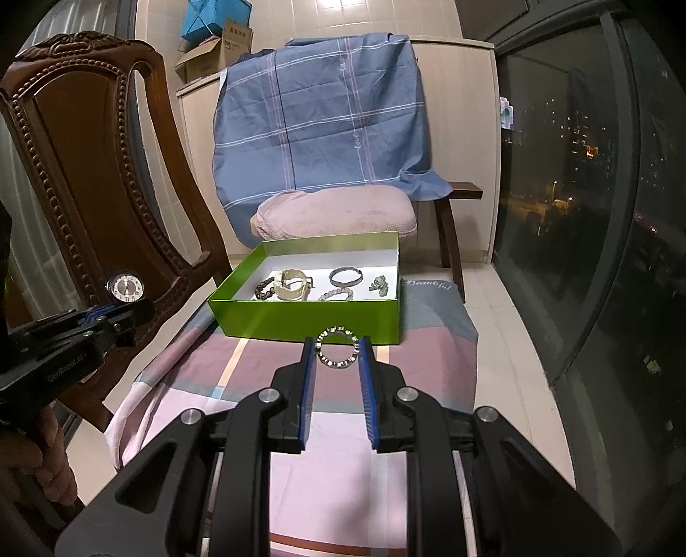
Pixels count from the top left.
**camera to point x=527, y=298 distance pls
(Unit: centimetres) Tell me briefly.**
Somewhere near 87.0 cm.

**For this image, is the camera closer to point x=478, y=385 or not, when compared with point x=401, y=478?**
no

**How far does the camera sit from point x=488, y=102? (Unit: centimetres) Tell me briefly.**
83.7 cm.

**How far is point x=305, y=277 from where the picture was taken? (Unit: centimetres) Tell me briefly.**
Roughly 47.9 cm.

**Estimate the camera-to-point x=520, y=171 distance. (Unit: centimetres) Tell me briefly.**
Somewhere near 85.9 cm.

